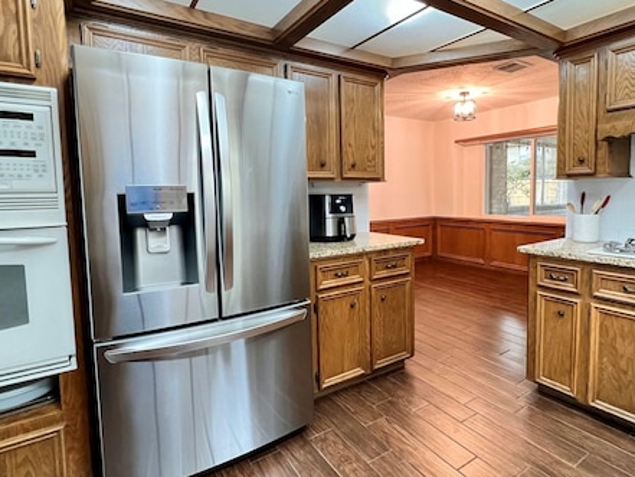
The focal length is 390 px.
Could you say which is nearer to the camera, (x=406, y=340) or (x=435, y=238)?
(x=406, y=340)

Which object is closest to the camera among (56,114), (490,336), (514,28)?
(56,114)

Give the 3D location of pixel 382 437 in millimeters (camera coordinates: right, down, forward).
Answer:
(357, 1052, 2094)

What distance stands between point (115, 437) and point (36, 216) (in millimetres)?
920

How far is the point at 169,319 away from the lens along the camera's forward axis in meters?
1.70

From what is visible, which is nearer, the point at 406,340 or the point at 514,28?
the point at 514,28

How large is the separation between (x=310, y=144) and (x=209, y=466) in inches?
75.3

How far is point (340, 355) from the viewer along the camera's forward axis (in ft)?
8.04

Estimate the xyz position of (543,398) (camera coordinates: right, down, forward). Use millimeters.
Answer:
(1418, 991, 2354)

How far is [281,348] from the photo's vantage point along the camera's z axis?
78.5 inches

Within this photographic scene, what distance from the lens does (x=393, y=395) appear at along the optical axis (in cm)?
249

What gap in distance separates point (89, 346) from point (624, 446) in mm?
2574

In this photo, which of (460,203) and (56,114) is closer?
(56,114)

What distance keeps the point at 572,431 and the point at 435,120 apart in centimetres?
539

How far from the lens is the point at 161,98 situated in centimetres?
160

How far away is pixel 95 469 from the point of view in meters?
1.83

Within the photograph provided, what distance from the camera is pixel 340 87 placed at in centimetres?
277

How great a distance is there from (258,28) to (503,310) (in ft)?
11.5

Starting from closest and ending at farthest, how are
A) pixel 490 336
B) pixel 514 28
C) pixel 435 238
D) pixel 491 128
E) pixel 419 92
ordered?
1. pixel 514 28
2. pixel 490 336
3. pixel 419 92
4. pixel 491 128
5. pixel 435 238

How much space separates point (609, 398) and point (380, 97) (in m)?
2.47

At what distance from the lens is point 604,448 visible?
1.88m

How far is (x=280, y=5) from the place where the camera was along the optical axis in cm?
207

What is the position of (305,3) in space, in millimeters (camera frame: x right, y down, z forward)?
(-52, -1235, 1985)
